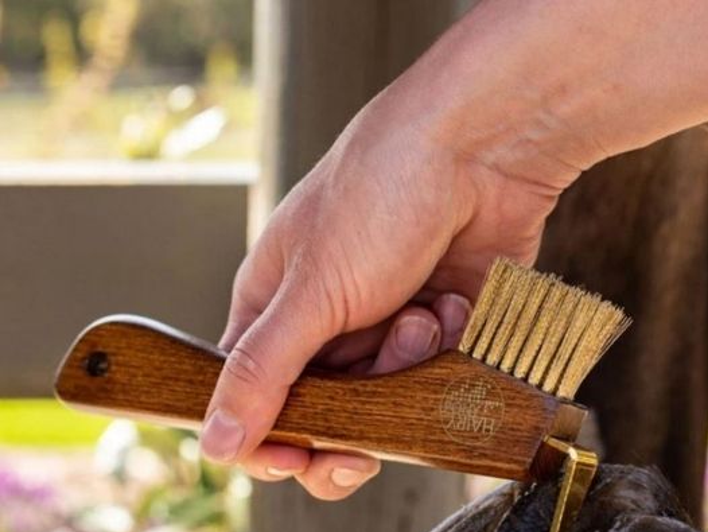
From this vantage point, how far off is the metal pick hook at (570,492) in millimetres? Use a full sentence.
The picture puts the metal pick hook at (570,492) at a depth of 788 millimetres.
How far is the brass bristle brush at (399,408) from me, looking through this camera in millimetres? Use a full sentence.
The brass bristle brush at (399,408) appears at a camera distance of 826 millimetres.
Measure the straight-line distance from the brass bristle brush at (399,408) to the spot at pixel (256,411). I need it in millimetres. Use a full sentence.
The brass bristle brush at (399,408) and the spot at pixel (256,411) are 44 millimetres apart.
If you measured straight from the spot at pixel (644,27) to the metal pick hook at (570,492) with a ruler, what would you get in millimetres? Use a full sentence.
The actual distance between the spot at pixel (644,27) and the metal pick hook at (570,492) is close to 134 millimetres.
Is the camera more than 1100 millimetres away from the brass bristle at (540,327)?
nope
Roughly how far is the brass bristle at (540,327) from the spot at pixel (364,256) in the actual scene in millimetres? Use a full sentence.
The real-world distance between the brass bristle at (540,327) and the spot at pixel (364,256) is approximately 58 millimetres.
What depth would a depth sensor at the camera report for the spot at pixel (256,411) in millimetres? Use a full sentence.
From the look of it, the spot at pixel (256,411) is 834 millimetres from the camera.
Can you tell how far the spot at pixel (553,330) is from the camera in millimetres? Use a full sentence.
The spot at pixel (553,330) has a depth from the camera of 829 millimetres.
